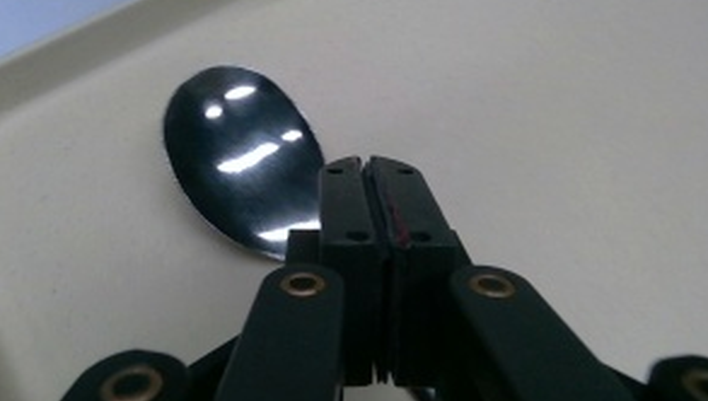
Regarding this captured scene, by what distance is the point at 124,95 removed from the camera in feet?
0.47

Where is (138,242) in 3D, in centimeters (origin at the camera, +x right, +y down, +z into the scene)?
(-5.3, 1.0, 12.6)

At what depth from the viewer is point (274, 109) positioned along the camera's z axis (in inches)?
4.98

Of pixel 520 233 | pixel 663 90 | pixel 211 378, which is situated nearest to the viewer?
pixel 211 378

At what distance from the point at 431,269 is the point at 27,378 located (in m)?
0.09

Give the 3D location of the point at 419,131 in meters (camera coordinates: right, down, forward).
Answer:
(0.018, -0.019, 0.148)

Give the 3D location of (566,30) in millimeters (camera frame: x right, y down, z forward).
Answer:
(67, -54, 169)

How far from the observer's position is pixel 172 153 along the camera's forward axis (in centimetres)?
12.1

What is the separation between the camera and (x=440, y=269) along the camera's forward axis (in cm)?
7.9

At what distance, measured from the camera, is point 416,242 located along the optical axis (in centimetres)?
8.0

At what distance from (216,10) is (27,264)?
0.09m

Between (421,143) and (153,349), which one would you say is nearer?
(153,349)

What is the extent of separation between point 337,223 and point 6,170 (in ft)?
0.33

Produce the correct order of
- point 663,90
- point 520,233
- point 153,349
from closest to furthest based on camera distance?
point 153,349, point 520,233, point 663,90

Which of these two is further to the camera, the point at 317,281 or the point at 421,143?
the point at 421,143

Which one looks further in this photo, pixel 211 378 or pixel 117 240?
pixel 117 240

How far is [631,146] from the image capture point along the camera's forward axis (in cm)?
15.4

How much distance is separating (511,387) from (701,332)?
0.10 metres

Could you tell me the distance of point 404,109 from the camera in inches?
5.92

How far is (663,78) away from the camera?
0.17 m

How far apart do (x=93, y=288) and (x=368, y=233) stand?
0.251ft

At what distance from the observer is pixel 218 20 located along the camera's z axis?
0.510ft

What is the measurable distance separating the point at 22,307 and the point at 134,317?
0.03 meters
